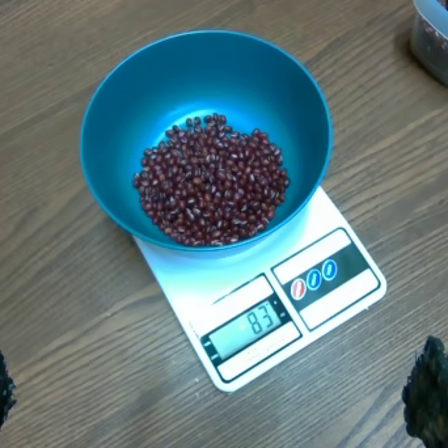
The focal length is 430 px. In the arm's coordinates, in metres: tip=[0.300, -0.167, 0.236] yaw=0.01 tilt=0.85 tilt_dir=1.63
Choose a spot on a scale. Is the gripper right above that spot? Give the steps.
Scale: at (326, 241)
Where the gripper would land: (230, 388)
Offset right in the image: about 0.076 m
Offset up in the image: about 0.107 m
Image right, in the arm's axes = (cos(yaw), sin(yaw)) = (cos(0.01), sin(0.01)) = (1.000, 0.010)
Image up, in the arm's axes = (-sin(yaw), cos(yaw)) = (-0.010, 1.000)
Move = offset right * image right + offset up * image up = 0.076 * (1.000, 0.010) + 0.107 * (-0.010, 1.000) = (0.075, 0.108) m
Goal = tip + move = (0.300, -0.167) + (0.075, 0.108) = (0.375, -0.059) m
Distance to move = sqrt(0.075^2 + 0.108^2) = 0.131 m
Lined up (within 0.02 m)? 0.131 >= 0.02, so no
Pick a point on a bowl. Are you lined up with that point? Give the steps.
Bowl: at (123, 115)
Where the gripper would land: (230, 388)
Offset right in the image: about -0.078 m
Offset up in the image: about 0.188 m
Image right, in the arm's axes = (cos(yaw), sin(yaw)) = (cos(0.01), sin(0.01)) = (1.000, 0.010)
Image up, in the arm's axes = (-sin(yaw), cos(yaw)) = (-0.010, 1.000)
Move = offset right * image right + offset up * image up = -0.078 * (1.000, 0.010) + 0.188 * (-0.010, 1.000) = (-0.080, 0.187) m
Goal = tip + move = (0.300, -0.167) + (-0.080, 0.187) = (0.220, 0.020) m
Distance to move = sqrt((-0.080)^2 + 0.187^2) = 0.203 m
Lined up (within 0.02 m)? 0.203 >= 0.02, so no
